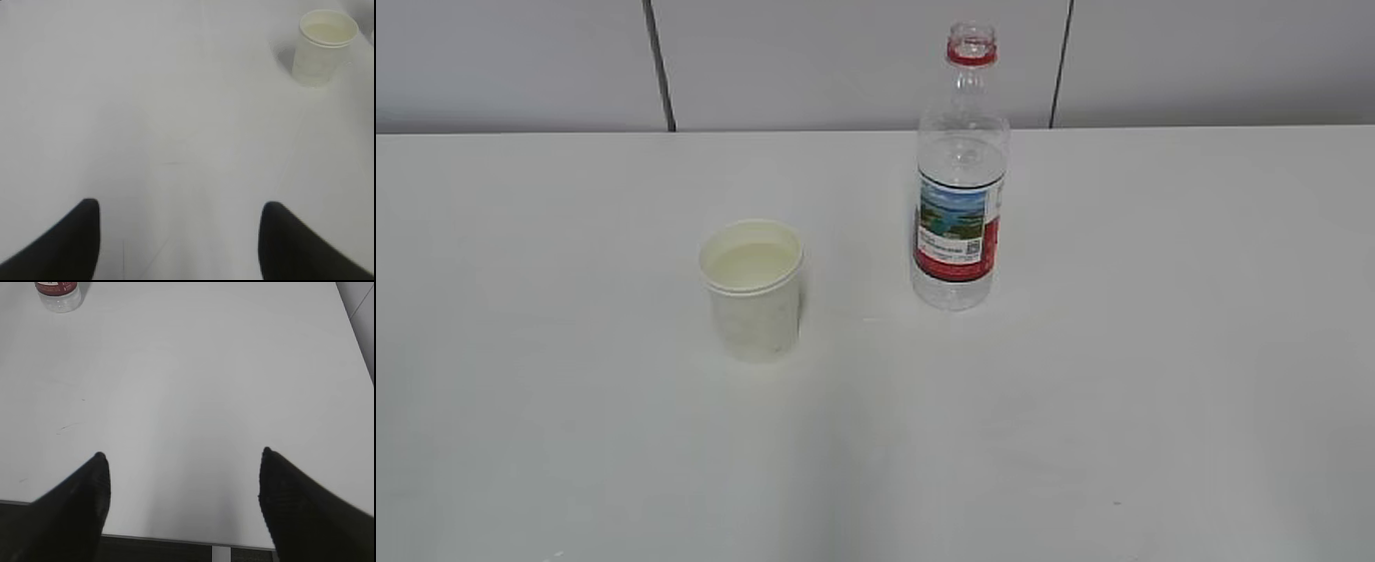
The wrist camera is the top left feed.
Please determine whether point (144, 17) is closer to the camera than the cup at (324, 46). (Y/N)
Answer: N
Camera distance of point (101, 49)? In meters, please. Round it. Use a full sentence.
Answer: Seen from the camera, point (101, 49) lies at a depth of 0.54 m.
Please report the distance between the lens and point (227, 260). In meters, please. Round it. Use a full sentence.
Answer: The camera is separated from point (227, 260) by 0.34 m.
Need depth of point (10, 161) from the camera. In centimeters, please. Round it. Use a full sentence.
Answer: Point (10, 161) sits 41 cm from the camera.
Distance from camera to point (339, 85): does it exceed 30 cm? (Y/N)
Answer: Y
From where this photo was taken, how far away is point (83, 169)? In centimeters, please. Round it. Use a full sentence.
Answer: The camera is separated from point (83, 169) by 40 cm.
